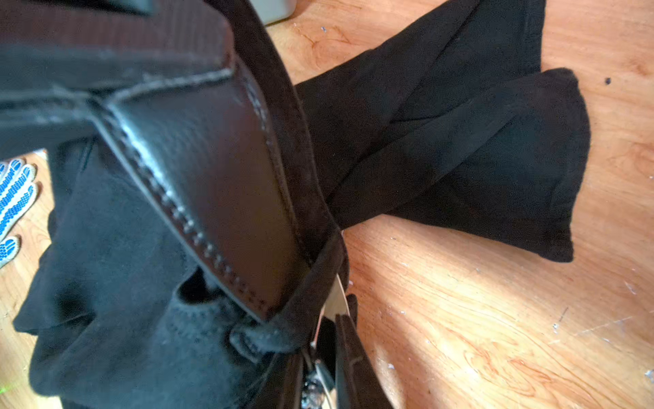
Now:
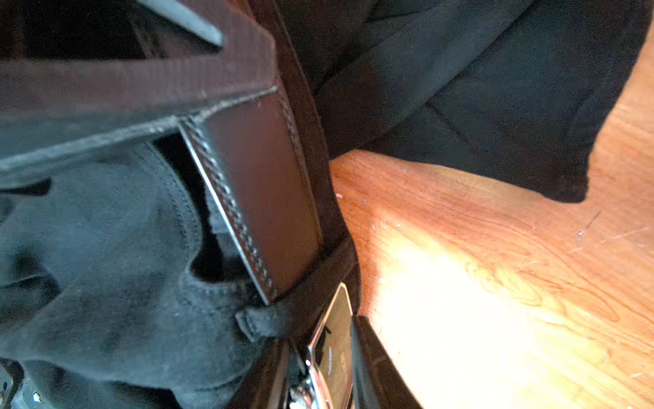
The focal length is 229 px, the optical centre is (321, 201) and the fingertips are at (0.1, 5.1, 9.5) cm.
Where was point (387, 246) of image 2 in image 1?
[393, 331]
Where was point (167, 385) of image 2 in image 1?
out of view
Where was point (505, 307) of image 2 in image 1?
[503, 397]
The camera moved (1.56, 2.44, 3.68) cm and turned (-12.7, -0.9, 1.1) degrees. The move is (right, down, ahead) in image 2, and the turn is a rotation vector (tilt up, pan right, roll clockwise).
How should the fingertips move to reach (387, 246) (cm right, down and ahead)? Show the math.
Same point in image 1: (393, 331)
Lens distortion: small, but non-square pixels can throw off triangulation
Estimated depth ~ 16.7 cm
Right of the camera ~ 4.8 cm
Down from the camera ~ 3.0 cm
From the fingertips = (right, down, depth) - fingertips = (4.8, 3.0, 16.7) - (0.1, 5.1, 9.5) = (4.7, -2.1, 7.2) cm
Between the fingers? no
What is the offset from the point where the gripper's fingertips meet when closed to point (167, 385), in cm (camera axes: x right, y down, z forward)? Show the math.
Same point in image 1: out of view, so can't triangulate
Estimated depth ~ 9.0 cm
Right of the camera ~ -6.1 cm
Down from the camera ~ 6.7 cm
From the fingertips = (right, down, depth) - fingertips = (-6.1, 6.7, 9.0) - (0.1, 5.1, 9.5) = (-6.2, 1.6, -0.5) cm
Between the fingers? no
